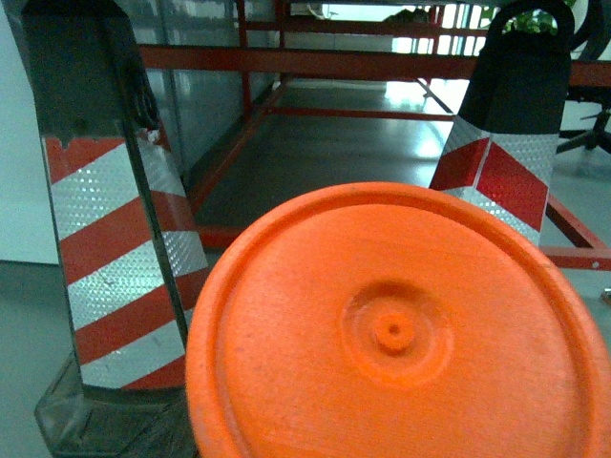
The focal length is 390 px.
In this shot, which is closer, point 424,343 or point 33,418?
point 424,343

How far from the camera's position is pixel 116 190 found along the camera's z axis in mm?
484

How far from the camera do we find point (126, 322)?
56.7 cm

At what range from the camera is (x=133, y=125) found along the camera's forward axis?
464 mm

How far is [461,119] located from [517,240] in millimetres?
529

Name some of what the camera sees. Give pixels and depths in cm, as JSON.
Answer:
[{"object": "large round orange disc", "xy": [395, 328], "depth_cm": 7.4}]

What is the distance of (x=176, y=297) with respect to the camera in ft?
1.842

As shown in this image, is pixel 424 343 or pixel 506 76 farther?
pixel 506 76

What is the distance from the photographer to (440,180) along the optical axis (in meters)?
0.590

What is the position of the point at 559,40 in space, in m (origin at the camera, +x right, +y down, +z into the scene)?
(0.296, -0.237, 0.457)

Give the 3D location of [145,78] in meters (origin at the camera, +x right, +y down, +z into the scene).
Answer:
(-0.212, -0.203, 0.488)

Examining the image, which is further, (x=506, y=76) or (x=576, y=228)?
(x=576, y=228)

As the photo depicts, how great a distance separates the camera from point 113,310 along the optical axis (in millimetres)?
558

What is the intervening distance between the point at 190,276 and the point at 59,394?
0.320m

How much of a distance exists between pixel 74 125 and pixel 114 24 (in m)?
0.124

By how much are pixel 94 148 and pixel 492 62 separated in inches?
19.86

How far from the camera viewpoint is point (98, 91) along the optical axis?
0.436 metres

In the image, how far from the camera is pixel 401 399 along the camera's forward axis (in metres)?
0.069
